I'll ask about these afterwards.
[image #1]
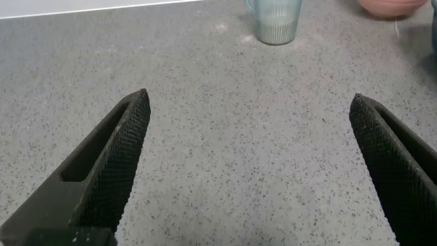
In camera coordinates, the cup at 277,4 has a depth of 41 cm.
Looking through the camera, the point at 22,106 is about 42 cm away.
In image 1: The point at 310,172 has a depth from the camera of 29 cm.
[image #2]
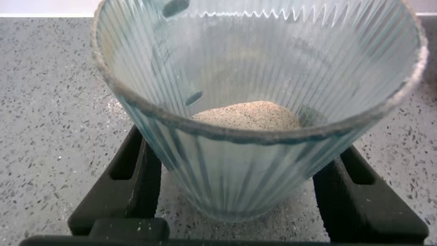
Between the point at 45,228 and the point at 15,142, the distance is 8 cm.
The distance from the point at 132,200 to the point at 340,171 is 7 cm.
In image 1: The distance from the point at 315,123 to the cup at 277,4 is 20 cm.
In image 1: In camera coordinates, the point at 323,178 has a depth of 29 cm.
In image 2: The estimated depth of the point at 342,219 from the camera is 8 cm.
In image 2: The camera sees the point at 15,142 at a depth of 18 cm.
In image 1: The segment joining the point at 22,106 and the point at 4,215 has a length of 19 cm.
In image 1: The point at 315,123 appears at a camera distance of 34 cm.
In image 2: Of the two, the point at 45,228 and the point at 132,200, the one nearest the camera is the point at 132,200.
